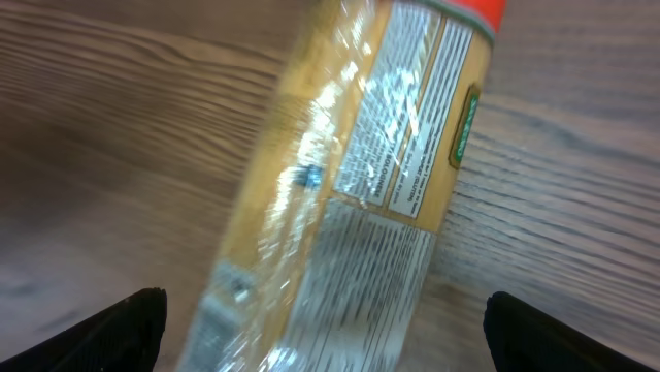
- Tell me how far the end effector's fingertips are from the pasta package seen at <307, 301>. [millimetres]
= 25
